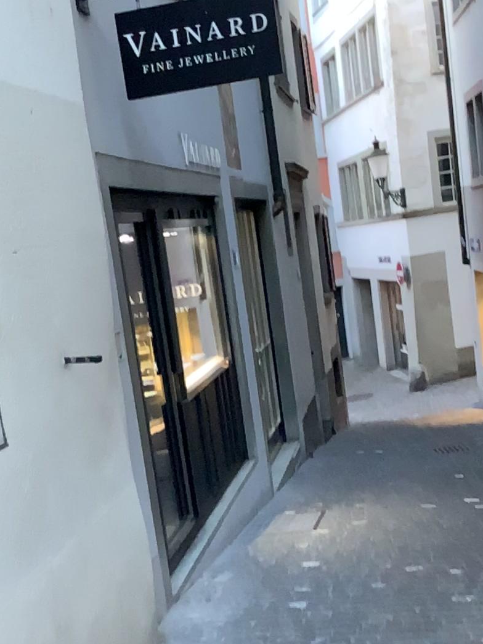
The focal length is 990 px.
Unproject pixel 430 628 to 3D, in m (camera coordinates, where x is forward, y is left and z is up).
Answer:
(4.07, -0.80, -1.29)

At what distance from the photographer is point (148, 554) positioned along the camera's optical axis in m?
3.86

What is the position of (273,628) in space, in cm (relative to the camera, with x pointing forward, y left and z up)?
(429, -14, -136)

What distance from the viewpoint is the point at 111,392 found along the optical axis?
137 inches

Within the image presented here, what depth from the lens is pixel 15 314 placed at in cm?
275

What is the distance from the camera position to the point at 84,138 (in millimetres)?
3477

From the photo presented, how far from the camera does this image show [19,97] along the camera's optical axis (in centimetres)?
301

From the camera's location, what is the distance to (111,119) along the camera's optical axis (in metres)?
4.94

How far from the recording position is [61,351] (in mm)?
3045

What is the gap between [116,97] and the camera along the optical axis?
193 inches

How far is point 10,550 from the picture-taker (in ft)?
8.38
